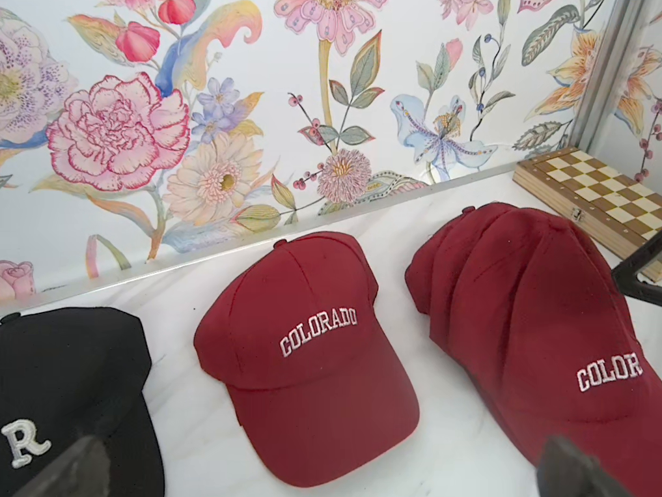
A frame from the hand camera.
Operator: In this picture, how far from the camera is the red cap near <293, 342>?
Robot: 0.387 m.
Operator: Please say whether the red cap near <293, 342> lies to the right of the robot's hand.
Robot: Nope.
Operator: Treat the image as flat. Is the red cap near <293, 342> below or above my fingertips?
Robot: Above.
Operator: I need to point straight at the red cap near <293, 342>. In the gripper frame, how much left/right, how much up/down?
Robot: Left: 0.027 m, down: 0.181 m.
